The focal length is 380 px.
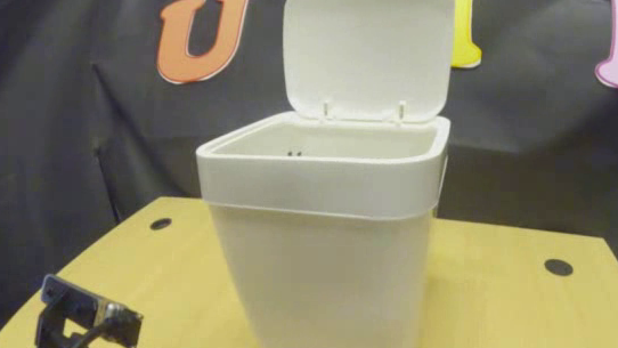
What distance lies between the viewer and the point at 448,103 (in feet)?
2.066

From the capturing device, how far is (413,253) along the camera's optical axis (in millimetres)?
264

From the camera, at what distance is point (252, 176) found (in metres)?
0.270

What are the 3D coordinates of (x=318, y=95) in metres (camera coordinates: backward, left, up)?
(-0.428, -0.006, 0.106)

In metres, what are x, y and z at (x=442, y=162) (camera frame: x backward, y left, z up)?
(-0.286, -0.107, 0.013)

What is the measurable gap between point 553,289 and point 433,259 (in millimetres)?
207

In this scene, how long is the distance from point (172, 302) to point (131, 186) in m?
0.648

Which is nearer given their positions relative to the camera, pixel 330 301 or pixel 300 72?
pixel 330 301

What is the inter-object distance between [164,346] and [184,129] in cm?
60.7

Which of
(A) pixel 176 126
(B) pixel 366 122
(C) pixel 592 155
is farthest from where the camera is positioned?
(A) pixel 176 126

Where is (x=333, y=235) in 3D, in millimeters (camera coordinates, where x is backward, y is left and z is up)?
(-264, -18, -51)

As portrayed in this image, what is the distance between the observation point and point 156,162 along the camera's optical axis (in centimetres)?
95.9

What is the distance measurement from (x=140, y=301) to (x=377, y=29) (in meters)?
0.548

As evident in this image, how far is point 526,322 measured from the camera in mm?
382

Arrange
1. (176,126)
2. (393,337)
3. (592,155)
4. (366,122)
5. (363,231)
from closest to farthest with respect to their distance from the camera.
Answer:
(363,231), (393,337), (366,122), (592,155), (176,126)

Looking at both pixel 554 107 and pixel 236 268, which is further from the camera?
pixel 554 107

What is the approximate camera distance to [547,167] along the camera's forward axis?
0.573m

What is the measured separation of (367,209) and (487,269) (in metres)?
0.385

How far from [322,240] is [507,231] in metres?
0.527

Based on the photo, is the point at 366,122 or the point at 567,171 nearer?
the point at 366,122

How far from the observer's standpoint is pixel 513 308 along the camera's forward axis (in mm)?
412

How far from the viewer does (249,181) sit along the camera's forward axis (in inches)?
10.73

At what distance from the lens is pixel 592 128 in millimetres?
510
